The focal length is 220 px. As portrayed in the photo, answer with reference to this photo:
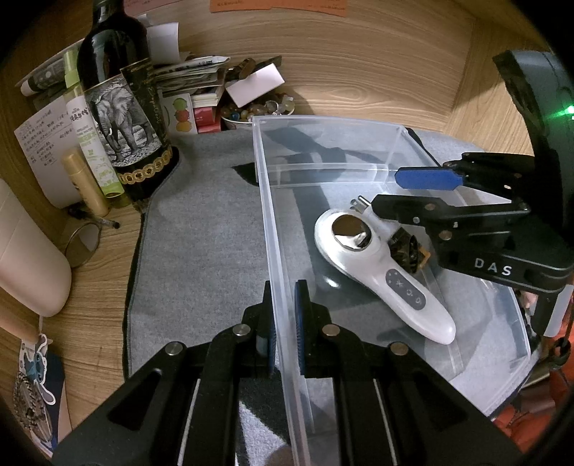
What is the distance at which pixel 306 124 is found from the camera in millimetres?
190

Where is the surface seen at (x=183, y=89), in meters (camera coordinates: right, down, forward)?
(-0.116, -0.159, 0.188)

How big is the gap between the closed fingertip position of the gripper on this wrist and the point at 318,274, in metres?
0.052

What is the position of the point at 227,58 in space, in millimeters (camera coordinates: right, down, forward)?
(-67, -195, 185)

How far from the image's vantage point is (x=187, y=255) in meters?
0.179

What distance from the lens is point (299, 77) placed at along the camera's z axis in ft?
0.988

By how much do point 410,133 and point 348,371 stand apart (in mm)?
419

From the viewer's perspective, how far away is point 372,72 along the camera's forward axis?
304mm

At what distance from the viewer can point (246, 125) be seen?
25.6cm

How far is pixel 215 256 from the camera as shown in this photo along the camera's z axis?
0.592ft

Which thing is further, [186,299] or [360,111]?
[360,111]

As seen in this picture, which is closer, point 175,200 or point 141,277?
point 141,277

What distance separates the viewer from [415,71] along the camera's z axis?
0.297 m

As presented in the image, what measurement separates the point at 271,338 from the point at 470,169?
6.75 inches

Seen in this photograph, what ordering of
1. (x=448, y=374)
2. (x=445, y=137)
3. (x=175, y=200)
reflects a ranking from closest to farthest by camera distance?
(x=448, y=374)
(x=175, y=200)
(x=445, y=137)

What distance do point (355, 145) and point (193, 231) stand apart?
0.609 ft

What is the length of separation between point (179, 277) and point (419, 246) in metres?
0.213

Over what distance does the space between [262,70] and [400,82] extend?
288 millimetres

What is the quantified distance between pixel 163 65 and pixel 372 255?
0.975 feet

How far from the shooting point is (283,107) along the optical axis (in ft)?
0.892

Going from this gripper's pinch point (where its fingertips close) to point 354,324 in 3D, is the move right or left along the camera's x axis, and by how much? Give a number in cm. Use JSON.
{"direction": "right", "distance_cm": 5.2}

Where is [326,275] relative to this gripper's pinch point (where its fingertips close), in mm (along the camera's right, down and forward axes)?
(32, 0, 44)

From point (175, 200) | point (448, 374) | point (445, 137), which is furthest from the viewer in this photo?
point (445, 137)

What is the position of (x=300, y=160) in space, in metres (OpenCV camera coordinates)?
(0.014, -0.074, 0.221)

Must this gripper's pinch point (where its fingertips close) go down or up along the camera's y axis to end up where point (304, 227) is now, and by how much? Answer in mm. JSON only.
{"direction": "up", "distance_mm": 38}

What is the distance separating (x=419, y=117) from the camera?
0.389 m

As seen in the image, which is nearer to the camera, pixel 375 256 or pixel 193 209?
pixel 375 256
